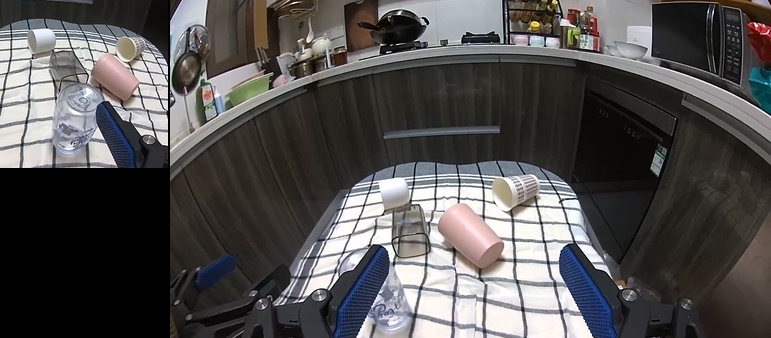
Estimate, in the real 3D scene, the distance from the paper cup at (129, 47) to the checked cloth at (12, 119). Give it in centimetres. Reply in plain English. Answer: The distance is about 37.6 cm.
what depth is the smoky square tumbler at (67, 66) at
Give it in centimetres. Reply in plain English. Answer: Its depth is about 40.4 cm.
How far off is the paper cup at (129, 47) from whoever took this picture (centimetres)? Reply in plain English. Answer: 51.2 cm from the camera.
